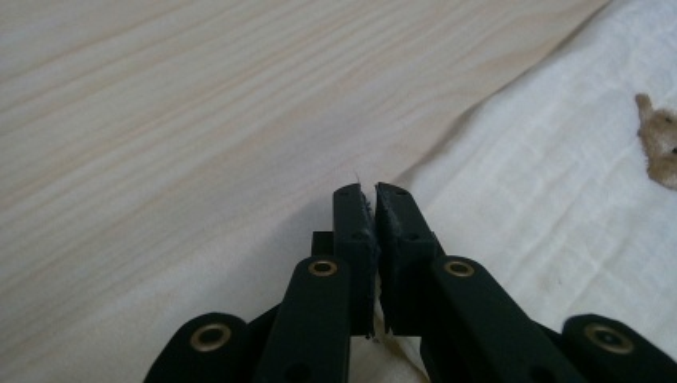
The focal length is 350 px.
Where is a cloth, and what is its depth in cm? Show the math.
Location: (559, 198)
Opposite edges: (412, 180), (649, 180)
Apparent size = 649 - 412 = 237 px
Physical size ≈ 8.9 cm
Distance from the camera = focal length * physical size / apparent size = 350 * 8.9 / 237 = 13.1 cm
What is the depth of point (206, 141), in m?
0.129
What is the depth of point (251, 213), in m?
0.119
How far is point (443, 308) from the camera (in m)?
0.065
